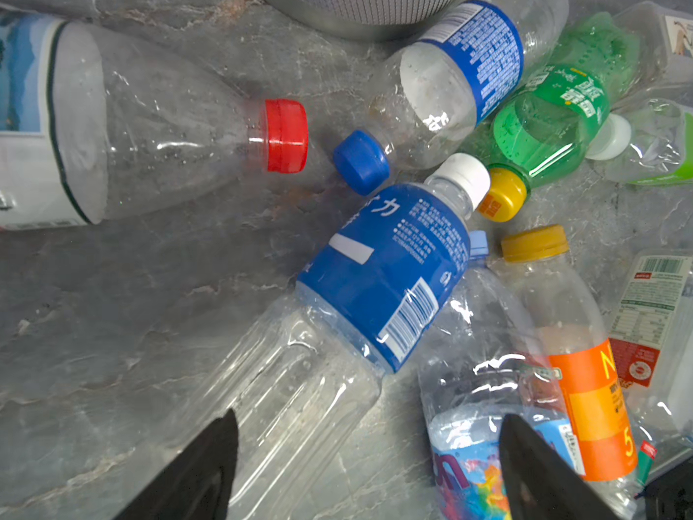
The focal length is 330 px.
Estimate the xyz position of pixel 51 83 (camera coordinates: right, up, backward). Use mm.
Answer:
(-97, 55, -112)

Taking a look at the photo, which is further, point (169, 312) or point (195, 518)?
point (169, 312)

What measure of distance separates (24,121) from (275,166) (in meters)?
0.08

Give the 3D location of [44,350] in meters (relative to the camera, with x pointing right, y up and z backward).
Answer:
(-0.132, -0.037, -0.153)

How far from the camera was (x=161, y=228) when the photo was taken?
16.8cm

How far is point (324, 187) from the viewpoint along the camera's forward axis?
19.7 cm

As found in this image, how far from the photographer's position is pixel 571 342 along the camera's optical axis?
20.2cm

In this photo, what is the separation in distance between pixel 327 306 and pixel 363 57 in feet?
0.50

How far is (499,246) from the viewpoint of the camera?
24.9 centimetres

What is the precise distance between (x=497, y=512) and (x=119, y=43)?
26.2 cm

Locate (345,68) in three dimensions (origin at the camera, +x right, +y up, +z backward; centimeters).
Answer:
(0.0, 11.1, -20.2)

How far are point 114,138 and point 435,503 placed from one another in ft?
0.87

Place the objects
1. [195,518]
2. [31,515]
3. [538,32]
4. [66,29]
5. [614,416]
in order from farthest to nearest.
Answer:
[614,416] → [538,32] → [31,515] → [66,29] → [195,518]

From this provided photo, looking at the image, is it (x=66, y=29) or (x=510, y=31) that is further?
(x=510, y=31)

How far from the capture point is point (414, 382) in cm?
22.2

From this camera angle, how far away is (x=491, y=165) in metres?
0.21

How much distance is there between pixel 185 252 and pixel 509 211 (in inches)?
7.31

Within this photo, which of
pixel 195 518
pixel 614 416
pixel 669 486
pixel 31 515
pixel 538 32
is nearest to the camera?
pixel 195 518

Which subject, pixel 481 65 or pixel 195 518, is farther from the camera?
pixel 481 65

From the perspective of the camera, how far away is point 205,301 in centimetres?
17.5

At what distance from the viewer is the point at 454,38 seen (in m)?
0.16

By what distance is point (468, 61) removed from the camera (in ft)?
0.54

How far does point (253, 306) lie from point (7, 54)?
12.7 centimetres
